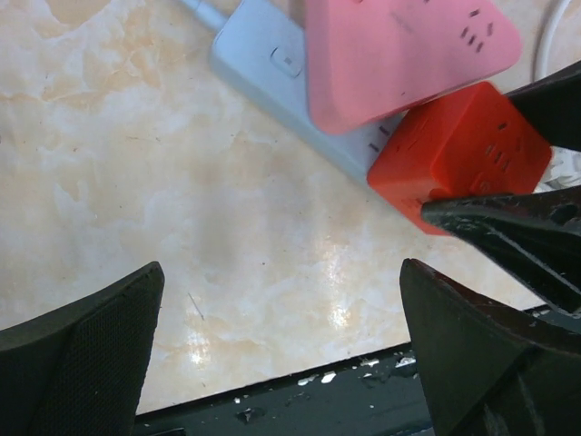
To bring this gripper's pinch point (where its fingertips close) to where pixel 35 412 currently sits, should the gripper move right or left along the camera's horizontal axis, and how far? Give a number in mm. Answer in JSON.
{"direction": "left", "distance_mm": 43}

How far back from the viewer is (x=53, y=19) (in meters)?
0.207

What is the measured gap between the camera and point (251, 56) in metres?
0.214

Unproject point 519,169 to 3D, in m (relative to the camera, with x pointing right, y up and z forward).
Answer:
(0.113, 0.024, 0.194)

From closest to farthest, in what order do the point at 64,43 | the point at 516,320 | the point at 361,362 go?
the point at 516,320 → the point at 64,43 → the point at 361,362

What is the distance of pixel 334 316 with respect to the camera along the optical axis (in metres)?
0.269

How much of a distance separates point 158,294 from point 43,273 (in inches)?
4.61

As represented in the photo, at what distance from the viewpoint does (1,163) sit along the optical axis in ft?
0.672

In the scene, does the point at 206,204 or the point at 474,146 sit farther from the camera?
the point at 206,204

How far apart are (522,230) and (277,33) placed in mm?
158

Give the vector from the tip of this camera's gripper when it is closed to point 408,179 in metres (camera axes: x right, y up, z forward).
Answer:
(0.061, 0.038, 0.046)

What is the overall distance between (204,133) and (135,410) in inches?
6.29

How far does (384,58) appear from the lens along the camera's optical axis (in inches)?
8.03

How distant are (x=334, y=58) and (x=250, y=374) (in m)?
0.197

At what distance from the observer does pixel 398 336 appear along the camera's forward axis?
28.6cm

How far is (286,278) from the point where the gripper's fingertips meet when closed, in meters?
0.110

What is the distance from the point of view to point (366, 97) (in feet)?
0.658

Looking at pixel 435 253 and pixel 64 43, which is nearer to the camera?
pixel 64 43

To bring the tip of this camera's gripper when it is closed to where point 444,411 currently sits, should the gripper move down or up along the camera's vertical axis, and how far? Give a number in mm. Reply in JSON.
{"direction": "down", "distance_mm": 35}

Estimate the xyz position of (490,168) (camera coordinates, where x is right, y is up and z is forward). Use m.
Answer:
(0.096, 0.024, 0.189)

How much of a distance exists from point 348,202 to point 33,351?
0.715 ft

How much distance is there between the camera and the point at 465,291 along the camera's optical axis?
0.115m

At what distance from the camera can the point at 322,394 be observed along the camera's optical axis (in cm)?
27.0

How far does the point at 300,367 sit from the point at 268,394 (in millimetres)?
27

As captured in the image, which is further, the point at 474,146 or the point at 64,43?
the point at 64,43

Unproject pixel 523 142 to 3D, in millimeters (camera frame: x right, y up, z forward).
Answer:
(115, 38, 195)

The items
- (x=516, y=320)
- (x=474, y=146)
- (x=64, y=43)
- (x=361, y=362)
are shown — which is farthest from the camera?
(x=361, y=362)
